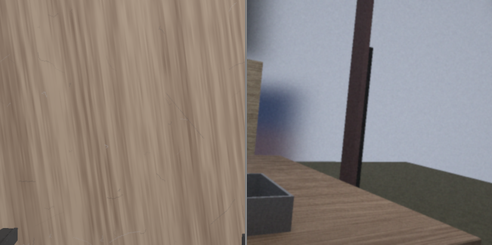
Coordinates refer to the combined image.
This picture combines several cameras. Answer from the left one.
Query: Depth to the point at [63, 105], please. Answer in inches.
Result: roughly 8.8 inches
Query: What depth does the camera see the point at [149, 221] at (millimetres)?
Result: roughly 228 millimetres
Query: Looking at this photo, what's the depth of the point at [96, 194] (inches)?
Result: roughly 8.9 inches
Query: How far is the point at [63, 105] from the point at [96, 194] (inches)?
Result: roughly 2.4 inches
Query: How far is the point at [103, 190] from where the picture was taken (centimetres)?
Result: roughly 22.7 centimetres
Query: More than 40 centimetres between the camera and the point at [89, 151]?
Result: no
